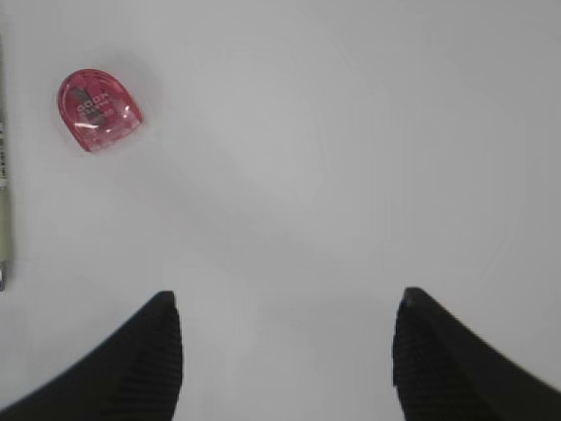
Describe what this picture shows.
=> A small, glossy red object that looks like a pencil sharpener lies on a plain whitish surface, with part of a slim object at the left edge and two dark gripper fingers at the bottom.
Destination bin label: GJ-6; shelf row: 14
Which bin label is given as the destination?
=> The destination bin label is GJ-6.
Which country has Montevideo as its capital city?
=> Montevideo is the capital of Uruguay.
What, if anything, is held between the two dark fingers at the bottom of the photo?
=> Nothing
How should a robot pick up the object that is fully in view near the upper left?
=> Close the fingers gently on its opposite sides, since its smooth, rounded shape could slip.
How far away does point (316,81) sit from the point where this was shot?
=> 312 millimeters.
